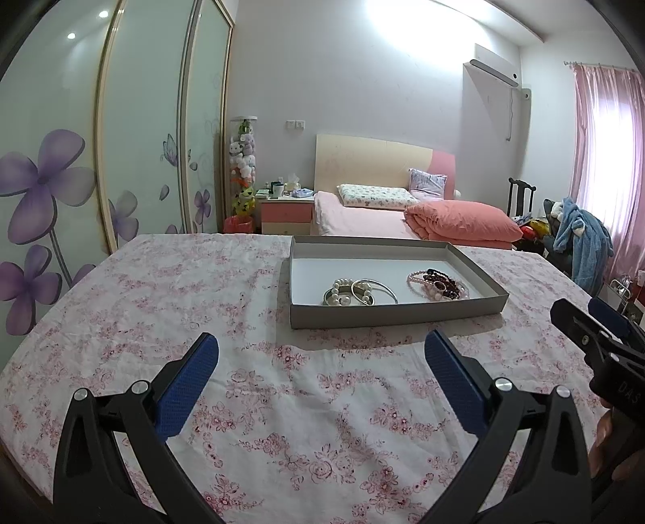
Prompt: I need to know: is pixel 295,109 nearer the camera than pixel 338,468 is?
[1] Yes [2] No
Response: 2

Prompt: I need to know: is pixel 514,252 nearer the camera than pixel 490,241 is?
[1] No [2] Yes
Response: 2

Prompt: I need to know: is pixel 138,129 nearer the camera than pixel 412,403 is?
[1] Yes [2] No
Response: 2

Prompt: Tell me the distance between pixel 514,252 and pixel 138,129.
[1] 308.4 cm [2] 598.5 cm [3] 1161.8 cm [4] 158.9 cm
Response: 4

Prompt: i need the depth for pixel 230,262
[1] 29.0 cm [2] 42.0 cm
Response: 2

